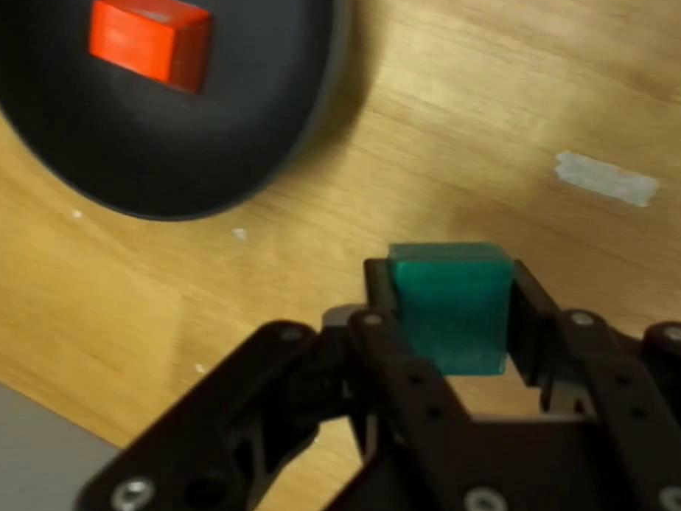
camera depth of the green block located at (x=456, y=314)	15.1 cm.
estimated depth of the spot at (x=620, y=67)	21.4 cm.
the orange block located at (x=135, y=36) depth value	24.3 cm.
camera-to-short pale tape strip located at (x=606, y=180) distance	22.7 cm.
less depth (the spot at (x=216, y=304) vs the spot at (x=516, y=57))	The spot at (x=516, y=57).
